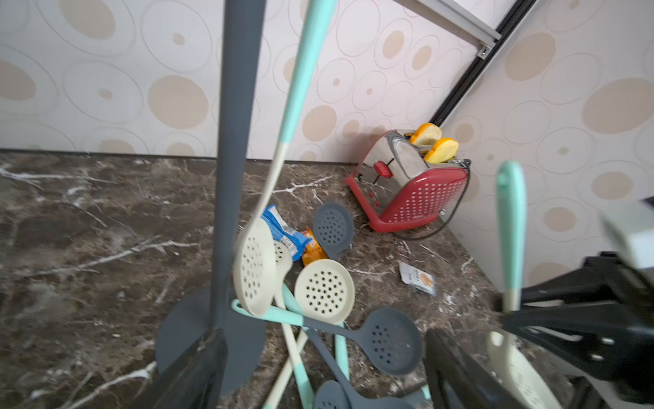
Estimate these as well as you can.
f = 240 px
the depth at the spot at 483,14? 61.3 cm
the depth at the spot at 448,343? 8.1 cm
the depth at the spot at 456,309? 55.1 cm
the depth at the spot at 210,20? 40.1 cm
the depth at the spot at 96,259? 33.0 cm
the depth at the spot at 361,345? 40.1 cm
